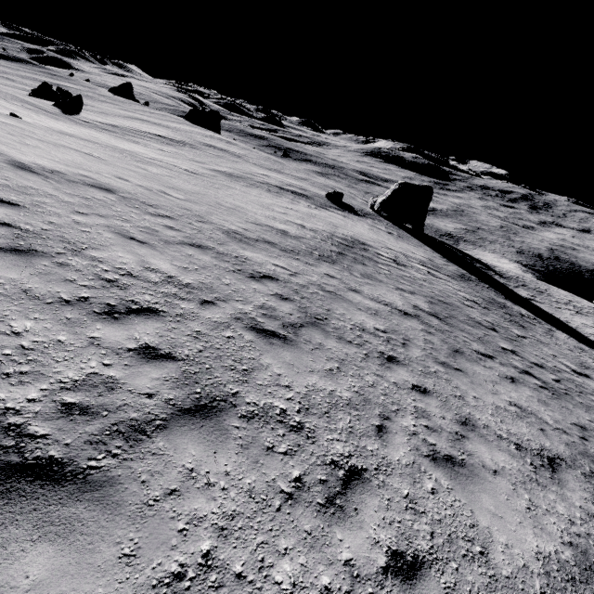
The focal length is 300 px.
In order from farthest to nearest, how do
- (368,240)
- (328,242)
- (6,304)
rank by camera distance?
(368,240) → (328,242) → (6,304)

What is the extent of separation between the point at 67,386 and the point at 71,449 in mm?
808

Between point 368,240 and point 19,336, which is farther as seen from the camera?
point 368,240

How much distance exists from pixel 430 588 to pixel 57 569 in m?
3.69

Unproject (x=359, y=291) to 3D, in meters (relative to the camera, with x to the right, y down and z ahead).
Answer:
(2.42, -0.20, 11.48)

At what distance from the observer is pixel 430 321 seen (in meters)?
11.9

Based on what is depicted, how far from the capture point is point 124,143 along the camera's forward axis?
2623cm

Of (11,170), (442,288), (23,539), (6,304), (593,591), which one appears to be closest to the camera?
(23,539)

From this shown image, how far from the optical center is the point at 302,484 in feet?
12.1

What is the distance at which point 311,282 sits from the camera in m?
10.0

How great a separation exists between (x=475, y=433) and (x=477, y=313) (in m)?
12.1

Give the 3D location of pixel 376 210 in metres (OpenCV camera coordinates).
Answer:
(11.34, -12.40, 42.44)

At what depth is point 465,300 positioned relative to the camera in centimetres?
1842

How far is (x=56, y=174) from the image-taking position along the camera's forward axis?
9117 millimetres

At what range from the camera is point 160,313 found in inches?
205

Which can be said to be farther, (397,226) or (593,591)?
(397,226)

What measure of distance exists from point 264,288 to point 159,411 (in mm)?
4803

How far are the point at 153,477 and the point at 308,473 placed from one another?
6.19 feet

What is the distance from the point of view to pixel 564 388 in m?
12.0

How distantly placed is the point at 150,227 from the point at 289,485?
757 cm

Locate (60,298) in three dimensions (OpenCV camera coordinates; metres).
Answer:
(-3.52, 0.02, 4.43)

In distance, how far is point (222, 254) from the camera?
891cm

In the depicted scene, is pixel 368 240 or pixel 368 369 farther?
pixel 368 240
